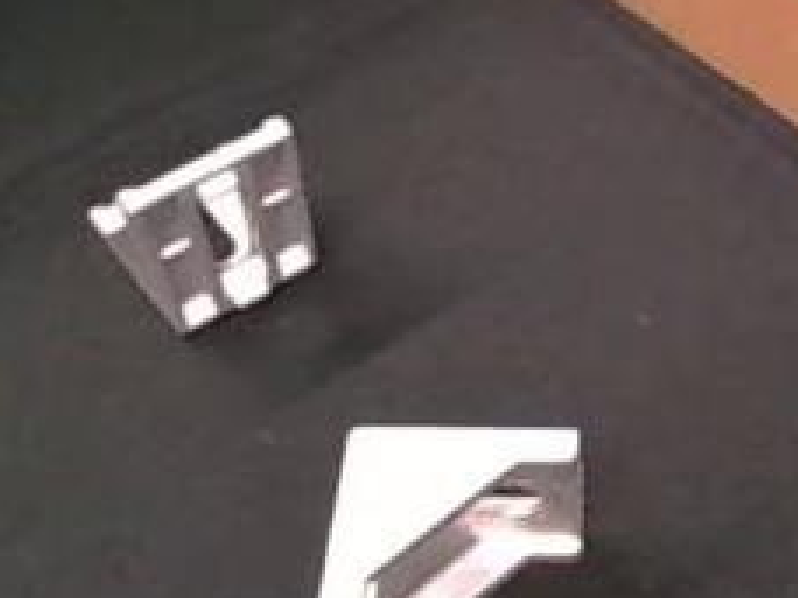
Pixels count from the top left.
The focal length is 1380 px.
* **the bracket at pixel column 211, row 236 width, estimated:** 3.8 cm.
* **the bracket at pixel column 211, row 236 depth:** 28.1 cm.
